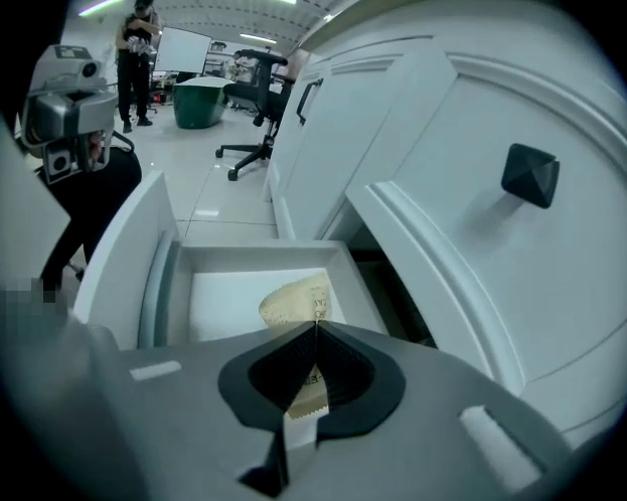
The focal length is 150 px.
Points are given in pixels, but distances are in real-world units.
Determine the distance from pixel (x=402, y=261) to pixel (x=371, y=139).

13 centimetres.

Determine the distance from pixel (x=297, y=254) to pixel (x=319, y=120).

26 centimetres.

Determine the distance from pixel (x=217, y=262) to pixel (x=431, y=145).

25 centimetres.

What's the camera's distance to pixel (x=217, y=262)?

18 centimetres.

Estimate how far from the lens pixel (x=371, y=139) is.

13 centimetres.

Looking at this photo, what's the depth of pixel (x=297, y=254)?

21 centimetres.

